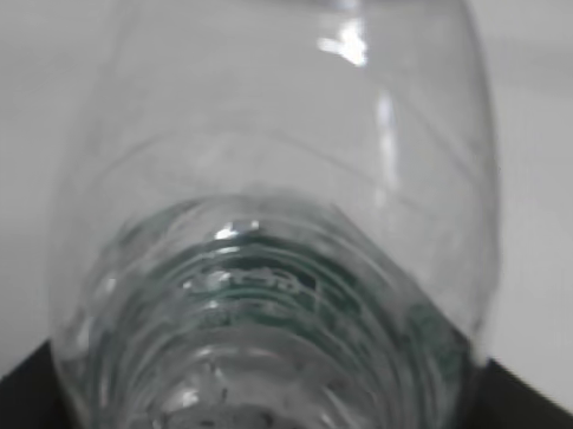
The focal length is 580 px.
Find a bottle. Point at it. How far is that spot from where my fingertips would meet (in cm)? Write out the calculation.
Where the fingertips would meet: pixel (253, 336), depth ~ 12.0 cm
Bottle: pixel (317, 125), depth ~ 29.9 cm
Ahead = object depth - fingertip depth = 29.9 - 12.0 = 17.9 cm
Right of the fingertips ~ 3.7 cm
Down from the fingertips ~ -5.6 cm
Total distance = sqrt(ahead**2 + right**2 + down**2) = sqrt(17.9**2 + 3.7**2 + (-5.6)**2) = 19.1 cm
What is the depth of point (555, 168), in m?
0.268
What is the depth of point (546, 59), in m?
0.342
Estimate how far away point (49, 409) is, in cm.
8.0
